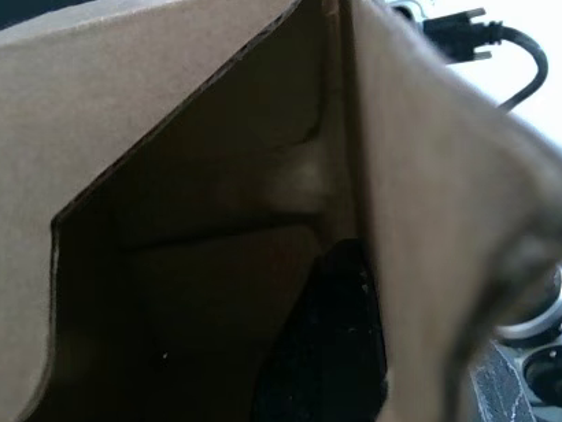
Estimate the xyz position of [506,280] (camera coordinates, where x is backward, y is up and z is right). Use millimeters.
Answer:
(-44, -6, 19)

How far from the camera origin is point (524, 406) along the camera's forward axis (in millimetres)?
64

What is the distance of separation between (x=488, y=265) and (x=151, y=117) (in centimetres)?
3.5

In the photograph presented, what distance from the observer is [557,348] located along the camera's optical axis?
345 mm

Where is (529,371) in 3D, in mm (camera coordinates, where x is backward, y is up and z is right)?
(-357, -110, 170)

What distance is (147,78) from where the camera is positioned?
5.4cm

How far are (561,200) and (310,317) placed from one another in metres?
0.04

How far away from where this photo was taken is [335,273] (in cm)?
7.7

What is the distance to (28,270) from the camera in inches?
2.15

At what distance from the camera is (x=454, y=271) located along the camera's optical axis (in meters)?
0.05

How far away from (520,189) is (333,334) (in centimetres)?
3.0

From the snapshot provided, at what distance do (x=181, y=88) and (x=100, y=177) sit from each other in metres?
0.01

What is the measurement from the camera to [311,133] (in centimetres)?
10.1

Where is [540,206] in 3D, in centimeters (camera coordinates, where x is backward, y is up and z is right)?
(-4.3, 0.0, 2.1)

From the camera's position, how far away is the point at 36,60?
5.3 centimetres

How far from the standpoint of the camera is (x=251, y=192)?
0.380 ft

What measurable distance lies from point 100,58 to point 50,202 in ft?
0.05
